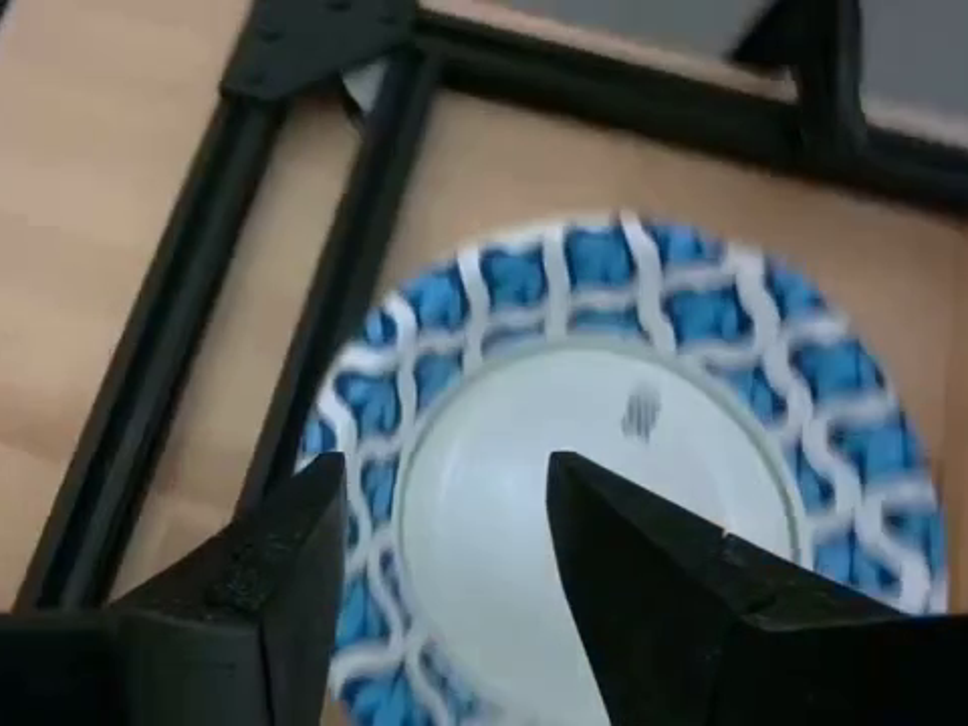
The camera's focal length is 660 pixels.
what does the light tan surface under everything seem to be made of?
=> wood, or something wood-look
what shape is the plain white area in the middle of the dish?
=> round
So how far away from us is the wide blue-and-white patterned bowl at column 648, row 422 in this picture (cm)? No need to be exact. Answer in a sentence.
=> The estimated depth of the wide blue-and-white patterned bowl at column 648, row 422 from the camera is 23 centimetres.
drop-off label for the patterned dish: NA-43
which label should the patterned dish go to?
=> NA-43
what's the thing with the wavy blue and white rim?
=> it looks like a plate or shallow bowl.
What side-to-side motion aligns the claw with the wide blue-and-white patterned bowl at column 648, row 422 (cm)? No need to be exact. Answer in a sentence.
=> The lateral shift required before the jaws line up with the wide blue-and-white patterned bowl at column 648, row 422 is 8 centimetres right.
